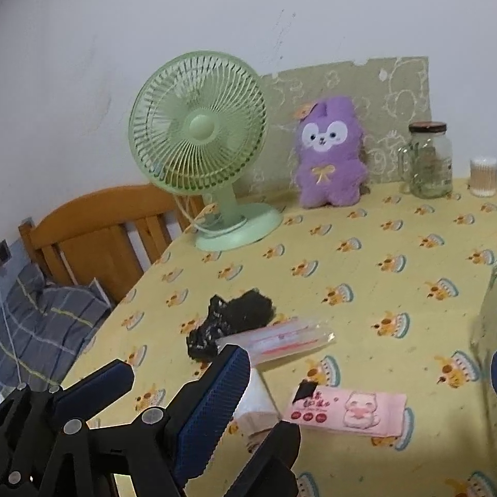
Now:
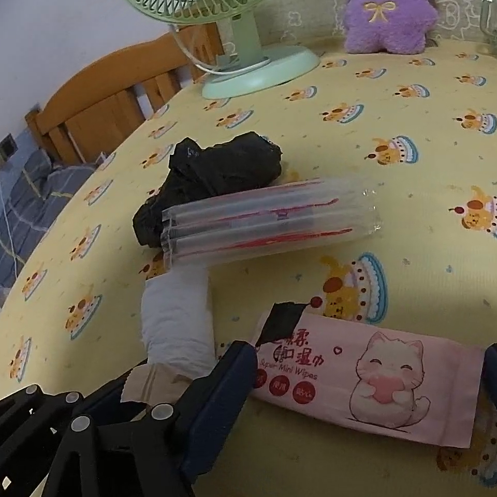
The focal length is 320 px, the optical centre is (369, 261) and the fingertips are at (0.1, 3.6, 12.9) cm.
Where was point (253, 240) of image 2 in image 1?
[269, 350]
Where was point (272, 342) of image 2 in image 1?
[302, 399]
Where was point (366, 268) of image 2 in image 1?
[328, 362]
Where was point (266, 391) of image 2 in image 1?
[301, 420]
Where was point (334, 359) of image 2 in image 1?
[334, 403]
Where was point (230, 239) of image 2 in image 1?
[256, 351]
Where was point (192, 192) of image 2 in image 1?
[226, 328]
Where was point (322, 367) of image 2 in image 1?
[329, 406]
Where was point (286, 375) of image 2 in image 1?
[311, 412]
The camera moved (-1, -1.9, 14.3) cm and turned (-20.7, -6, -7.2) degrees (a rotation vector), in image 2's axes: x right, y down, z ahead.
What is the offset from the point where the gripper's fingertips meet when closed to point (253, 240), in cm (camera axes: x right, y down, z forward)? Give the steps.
In image 1: (269, 350)
Lens distortion: too large to triangulate
Depth ~ 13.9 cm
Right of the camera ~ -5.3 cm
Down from the camera ~ -0.9 cm
Offset = (right, down, depth) - fingertips = (-5.3, -0.9, 13.9) - (0.1, 3.6, 12.9) = (-5.4, -4.5, 1.0) cm
Is that point where the fingertips would close? no
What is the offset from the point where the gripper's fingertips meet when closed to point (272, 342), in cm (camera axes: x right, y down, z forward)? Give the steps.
In image 1: (302, 399)
Lens distortion: too large to triangulate
Depth ~ 11.9 cm
Right of the camera ~ -3.8 cm
Down from the camera ~ 3.2 cm
Offset = (right, down, depth) - fingertips = (-3.8, 3.2, 11.9) - (0.1, 3.6, 12.9) = (-3.9, -0.4, -1.0) cm
Is that point where the fingertips would close? maybe
